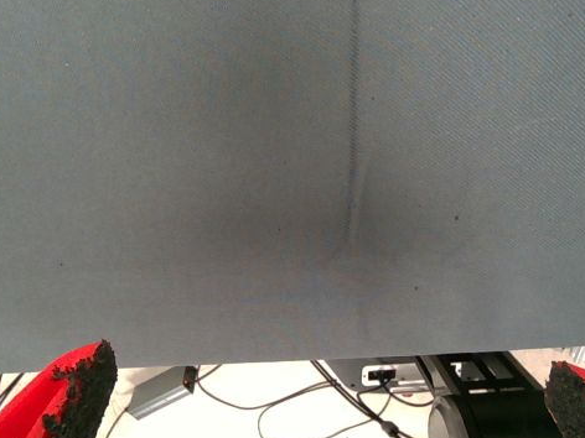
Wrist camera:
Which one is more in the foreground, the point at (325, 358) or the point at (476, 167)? The nearer one is the point at (476, 167).
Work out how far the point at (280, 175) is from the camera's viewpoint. 19.4 cm from the camera.
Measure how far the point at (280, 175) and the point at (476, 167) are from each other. Looks like 7.9 cm.
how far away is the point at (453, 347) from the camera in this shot It's 24.0 cm away.
